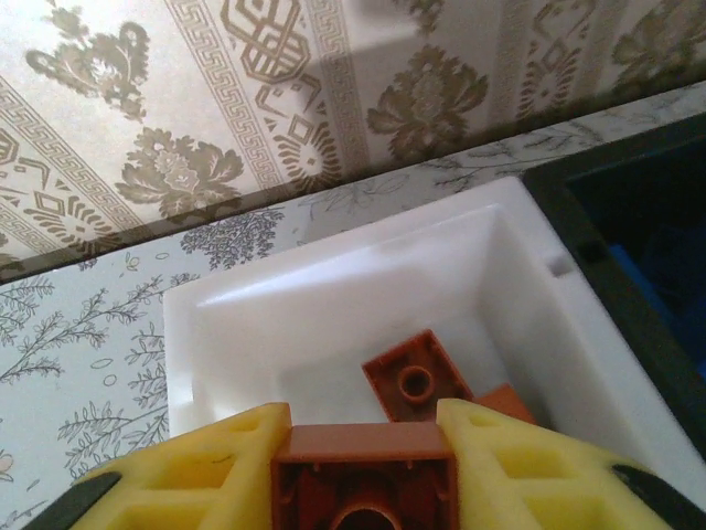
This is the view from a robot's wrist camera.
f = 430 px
distance from camera to the white square plastic tray located at (x=331, y=297) ... 147 mm
farther one between the point at (x=481, y=505) and the point at (x=282, y=293) ... the point at (x=282, y=293)
shallower of the point at (x=489, y=86) and the small reddish-brown plastic brick located at (x=364, y=485) ... the small reddish-brown plastic brick located at (x=364, y=485)
the point at (x=600, y=330) observed depth ... 111 mm
larger camera distance the point at (x=415, y=394) or the point at (x=84, y=452) ... the point at (x=84, y=452)
the point at (x=193, y=40) depth ... 177 mm
